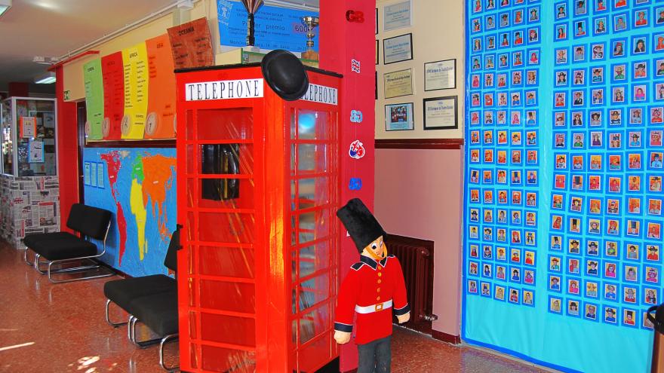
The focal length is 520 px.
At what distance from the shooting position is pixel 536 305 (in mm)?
3447

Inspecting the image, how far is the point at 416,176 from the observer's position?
160 inches

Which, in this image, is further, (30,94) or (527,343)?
(30,94)

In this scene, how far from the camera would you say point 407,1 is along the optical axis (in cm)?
404

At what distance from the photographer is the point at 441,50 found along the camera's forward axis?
12.7ft

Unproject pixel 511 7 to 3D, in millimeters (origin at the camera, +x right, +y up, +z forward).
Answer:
(1209, 1202, 3467)

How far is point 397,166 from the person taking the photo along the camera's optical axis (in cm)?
422

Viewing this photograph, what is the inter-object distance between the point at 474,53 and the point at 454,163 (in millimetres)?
797

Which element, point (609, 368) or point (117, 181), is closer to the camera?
point (609, 368)

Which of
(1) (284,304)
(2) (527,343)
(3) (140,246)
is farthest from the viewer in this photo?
(3) (140,246)

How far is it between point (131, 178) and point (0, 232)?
4620mm

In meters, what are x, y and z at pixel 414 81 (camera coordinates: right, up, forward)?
(0.65, 0.83, 4.06)

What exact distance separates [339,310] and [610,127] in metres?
1.94

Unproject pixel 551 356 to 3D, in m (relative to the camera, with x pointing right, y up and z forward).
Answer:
(1.44, -1.12, 3.38)

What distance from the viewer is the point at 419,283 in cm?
404

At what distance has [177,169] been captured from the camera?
124 inches

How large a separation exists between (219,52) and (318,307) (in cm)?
232

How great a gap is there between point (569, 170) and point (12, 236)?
801 centimetres

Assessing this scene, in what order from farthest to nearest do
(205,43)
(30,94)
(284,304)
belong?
(30,94) > (205,43) > (284,304)

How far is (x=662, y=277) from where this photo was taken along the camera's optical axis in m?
2.91

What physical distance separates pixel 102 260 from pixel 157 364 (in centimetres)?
354

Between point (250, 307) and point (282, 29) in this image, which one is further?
point (282, 29)

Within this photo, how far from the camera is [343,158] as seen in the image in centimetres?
316
